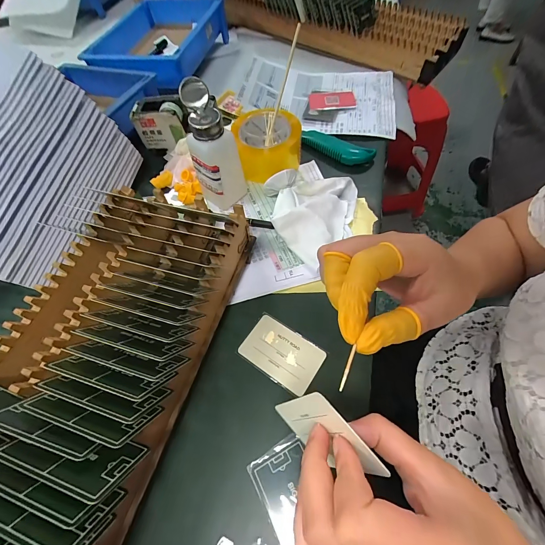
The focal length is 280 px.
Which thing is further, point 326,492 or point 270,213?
point 270,213

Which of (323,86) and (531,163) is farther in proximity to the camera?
(531,163)

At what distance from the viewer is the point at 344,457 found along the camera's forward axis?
146 millimetres

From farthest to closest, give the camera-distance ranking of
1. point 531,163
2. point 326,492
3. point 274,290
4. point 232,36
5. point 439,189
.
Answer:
1. point 439,189
2. point 531,163
3. point 232,36
4. point 274,290
5. point 326,492

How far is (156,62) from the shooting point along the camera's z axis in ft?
1.648

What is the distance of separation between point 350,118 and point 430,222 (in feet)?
3.157

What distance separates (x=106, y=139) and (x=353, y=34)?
522 mm

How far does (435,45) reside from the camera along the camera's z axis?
53.1 cm

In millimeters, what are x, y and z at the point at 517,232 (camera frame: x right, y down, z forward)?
(270, -44, 311)

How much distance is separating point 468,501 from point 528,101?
3.256 ft

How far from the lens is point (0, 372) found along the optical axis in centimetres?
26.0

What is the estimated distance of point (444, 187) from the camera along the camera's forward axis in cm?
138.5

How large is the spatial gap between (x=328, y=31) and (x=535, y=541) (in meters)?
0.784

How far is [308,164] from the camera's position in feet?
1.510

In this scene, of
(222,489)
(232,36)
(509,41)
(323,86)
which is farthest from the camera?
(509,41)

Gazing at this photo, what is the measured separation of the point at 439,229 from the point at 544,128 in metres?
0.509

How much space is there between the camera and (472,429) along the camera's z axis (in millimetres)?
312

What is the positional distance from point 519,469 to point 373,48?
0.703m

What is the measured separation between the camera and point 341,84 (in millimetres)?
543

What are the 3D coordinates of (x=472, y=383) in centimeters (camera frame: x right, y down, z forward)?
(23.6, 13.1, 33.3)

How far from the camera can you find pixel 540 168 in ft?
3.015

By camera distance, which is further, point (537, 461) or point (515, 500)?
point (515, 500)

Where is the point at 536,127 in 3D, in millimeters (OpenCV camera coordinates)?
(748, -409, 800)
